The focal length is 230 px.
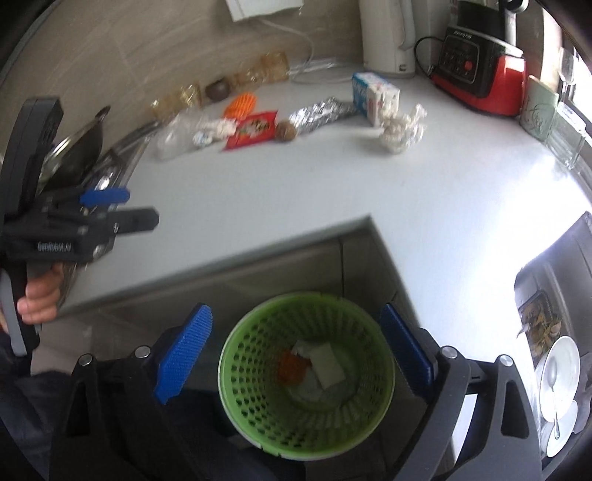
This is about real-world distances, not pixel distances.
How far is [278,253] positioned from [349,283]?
0.183 metres

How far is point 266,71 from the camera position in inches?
19.30

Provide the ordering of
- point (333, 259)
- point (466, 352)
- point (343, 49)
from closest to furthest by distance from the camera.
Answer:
point (466, 352), point (333, 259), point (343, 49)

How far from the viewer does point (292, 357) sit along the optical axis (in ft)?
1.627

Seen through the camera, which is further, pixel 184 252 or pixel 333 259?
pixel 333 259

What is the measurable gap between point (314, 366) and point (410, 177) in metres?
0.439

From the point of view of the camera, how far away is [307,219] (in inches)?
9.21

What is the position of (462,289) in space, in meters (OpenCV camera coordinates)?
(0.148, 0.041, 0.159)

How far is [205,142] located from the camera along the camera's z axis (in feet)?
1.209

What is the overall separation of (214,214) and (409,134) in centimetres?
26.1

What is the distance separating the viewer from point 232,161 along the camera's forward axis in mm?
326

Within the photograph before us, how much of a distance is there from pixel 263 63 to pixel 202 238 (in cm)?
53.2

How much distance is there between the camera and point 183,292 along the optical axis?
288mm

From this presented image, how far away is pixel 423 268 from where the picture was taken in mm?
179

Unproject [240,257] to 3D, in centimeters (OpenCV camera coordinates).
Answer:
(-5.8, 1.5, 23.5)

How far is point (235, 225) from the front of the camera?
0.251 metres

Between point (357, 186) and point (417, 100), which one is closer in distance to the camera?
point (357, 186)
